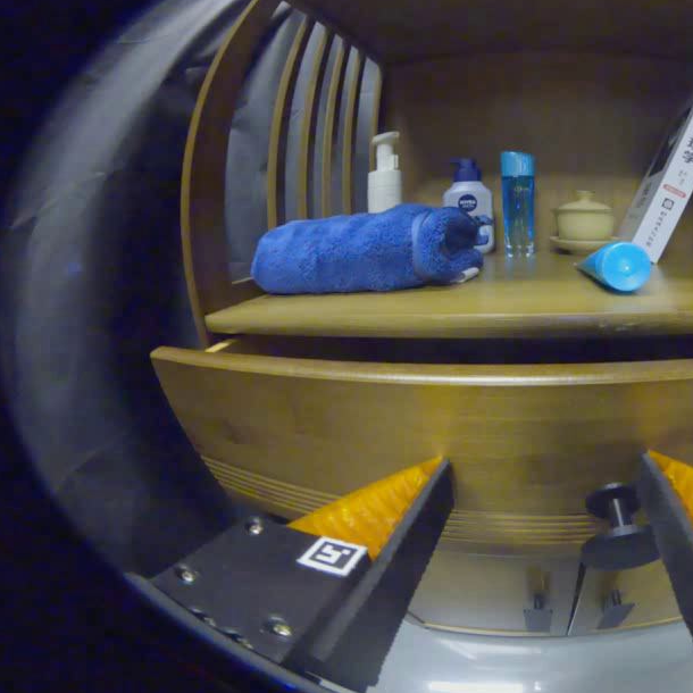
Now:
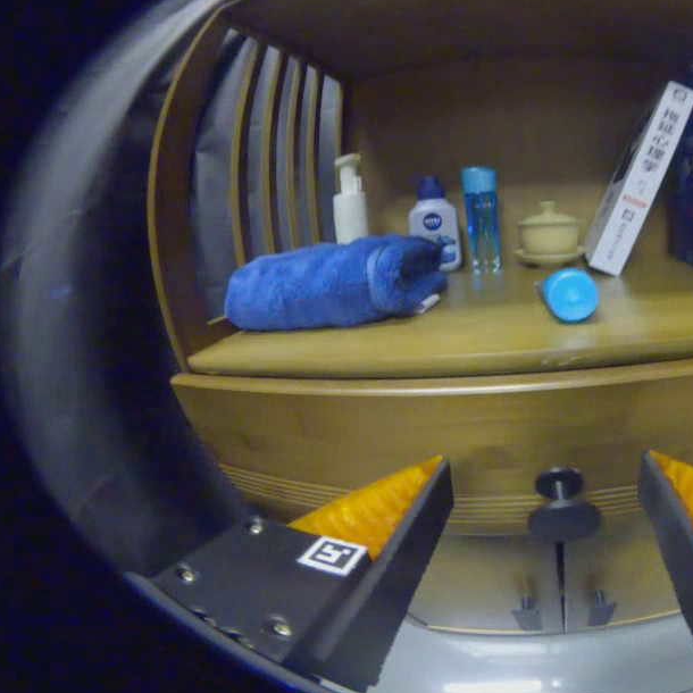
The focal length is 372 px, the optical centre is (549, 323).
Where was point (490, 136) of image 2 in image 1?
[527, 127]
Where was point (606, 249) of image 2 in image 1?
[645, 235]
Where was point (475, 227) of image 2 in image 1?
[510, 211]
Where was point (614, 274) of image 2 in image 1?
[652, 260]
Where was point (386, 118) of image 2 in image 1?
[424, 104]
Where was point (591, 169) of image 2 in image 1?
[625, 164]
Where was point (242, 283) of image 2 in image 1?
[273, 243]
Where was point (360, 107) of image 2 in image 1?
[398, 92]
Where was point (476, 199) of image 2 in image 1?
[514, 182]
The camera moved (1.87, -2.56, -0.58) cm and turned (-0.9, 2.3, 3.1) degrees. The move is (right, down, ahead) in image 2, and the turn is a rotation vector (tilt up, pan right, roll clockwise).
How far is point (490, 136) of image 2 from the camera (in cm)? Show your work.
Match in image 1: (527, 127)
Lens distortion: too large to triangulate
Estimated depth ~ 45.8 cm
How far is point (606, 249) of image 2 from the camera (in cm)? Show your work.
Match in image 1: (645, 235)
Lens distortion: too large to triangulate
Estimated depth ~ 36.2 cm
